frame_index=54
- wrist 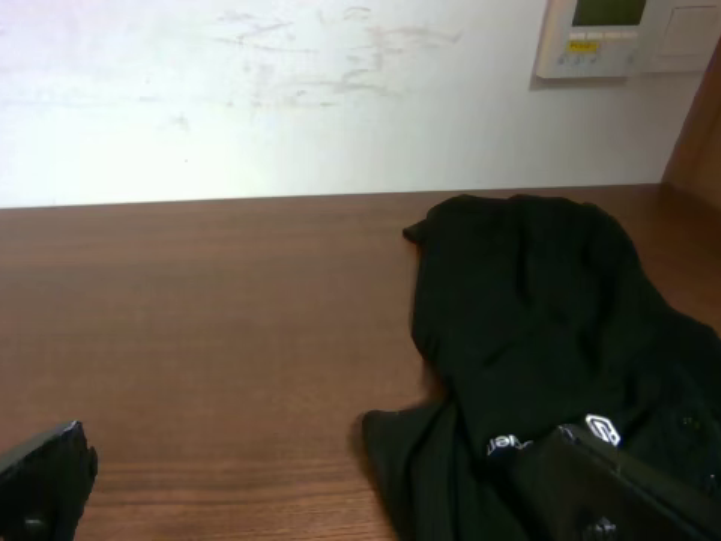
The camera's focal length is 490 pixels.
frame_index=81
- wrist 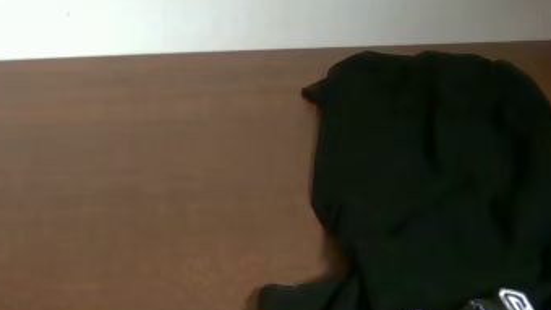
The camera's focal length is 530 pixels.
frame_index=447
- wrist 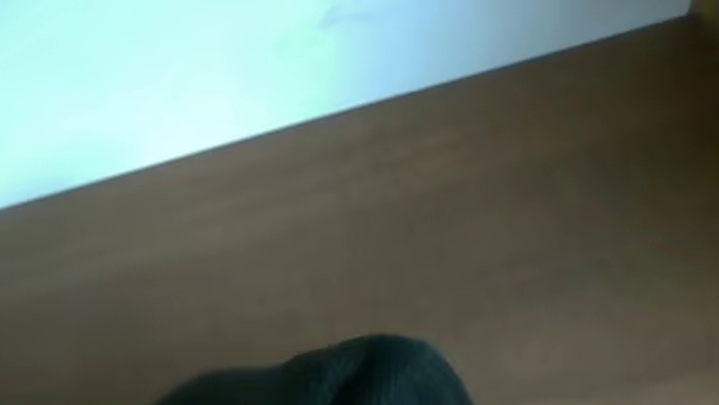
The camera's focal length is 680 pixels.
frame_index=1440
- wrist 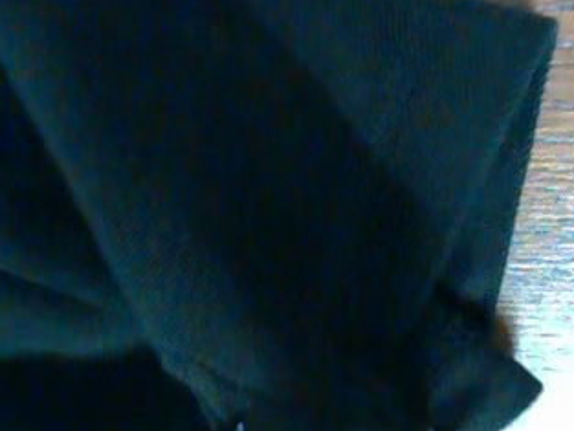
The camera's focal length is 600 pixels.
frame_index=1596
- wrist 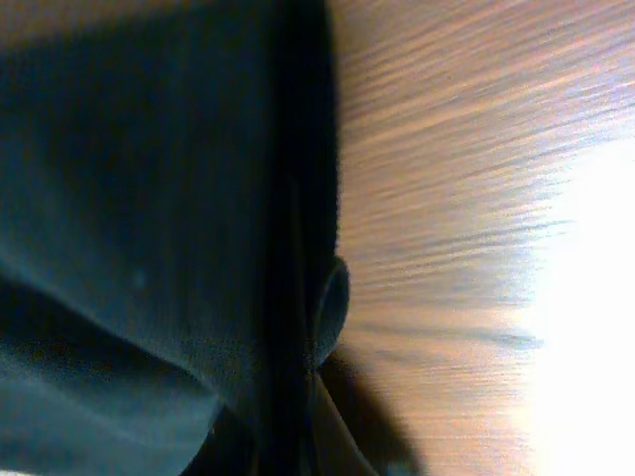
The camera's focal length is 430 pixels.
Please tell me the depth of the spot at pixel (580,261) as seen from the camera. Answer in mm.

Looks like 105 millimetres.

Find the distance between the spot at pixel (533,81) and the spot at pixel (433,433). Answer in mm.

About 108 millimetres, straight-line.

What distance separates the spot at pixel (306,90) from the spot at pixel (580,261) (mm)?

Looks like 75 millimetres.

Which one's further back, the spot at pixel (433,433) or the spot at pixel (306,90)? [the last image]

It's the spot at pixel (433,433).

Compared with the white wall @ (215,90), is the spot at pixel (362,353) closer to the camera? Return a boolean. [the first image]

true

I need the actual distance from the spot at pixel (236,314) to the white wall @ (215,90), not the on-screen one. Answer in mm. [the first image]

About 281 millimetres.

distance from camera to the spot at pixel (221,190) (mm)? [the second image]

Roughly 400 millimetres.

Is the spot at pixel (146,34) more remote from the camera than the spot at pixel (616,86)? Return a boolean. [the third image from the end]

false

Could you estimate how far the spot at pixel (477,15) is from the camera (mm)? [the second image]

The camera is 671 millimetres from the spot at pixel (477,15).

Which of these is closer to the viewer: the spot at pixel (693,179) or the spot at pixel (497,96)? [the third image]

The spot at pixel (693,179) is closer.

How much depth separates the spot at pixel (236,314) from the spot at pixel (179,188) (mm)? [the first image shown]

184 millimetres.

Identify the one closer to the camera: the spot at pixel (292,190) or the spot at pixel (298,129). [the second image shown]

The spot at pixel (292,190) is the nearer one.

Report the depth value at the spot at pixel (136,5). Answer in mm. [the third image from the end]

Close to 656 millimetres.

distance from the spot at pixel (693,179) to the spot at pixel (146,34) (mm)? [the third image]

Around 581 millimetres, point to point.

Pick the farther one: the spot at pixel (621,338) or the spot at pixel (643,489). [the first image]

The more distant is the spot at pixel (621,338).

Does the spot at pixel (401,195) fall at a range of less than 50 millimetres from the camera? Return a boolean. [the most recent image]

false

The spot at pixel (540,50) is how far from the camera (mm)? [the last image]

It's about 88 millimetres away.

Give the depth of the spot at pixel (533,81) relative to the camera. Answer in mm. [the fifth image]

91 millimetres or so.

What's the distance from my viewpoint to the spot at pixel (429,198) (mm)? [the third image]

Close to 735 millimetres.

